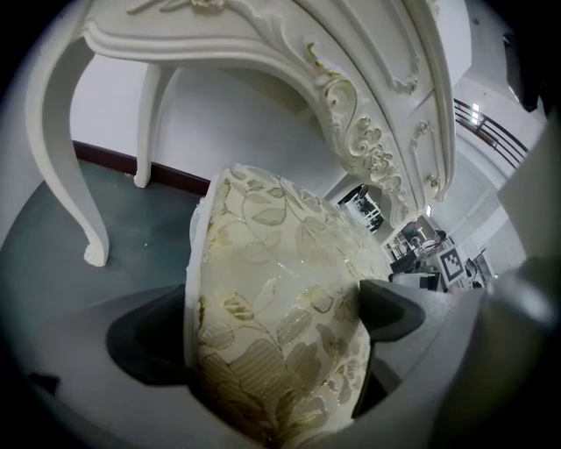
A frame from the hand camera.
Question: How far back from the lens is the point at (x=266, y=128)? In mm, please. Format: JSON
Answer: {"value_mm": 404}

Question: The white wall seen at (x=227, y=122) is how far from the camera? In mm, please. Format: JSON
Answer: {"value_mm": 365}

Question: What's the distance from my viewpoint to the point at (x=278, y=157)? In mm, please. Format: JSON
Answer: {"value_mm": 501}

Question: Give the depth of the point at (x=244, y=123) relative to the camera. In mm, please. Format: JSON
Answer: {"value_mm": 380}

Question: Camera-to-point at (x=279, y=153) range? In mm, please. Format: JSON
Answer: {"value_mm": 490}

Question: Which sits further from the lens, the point at (x=197, y=134) or the point at (x=223, y=106)? Format: JSON
Answer: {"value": "point at (x=197, y=134)"}

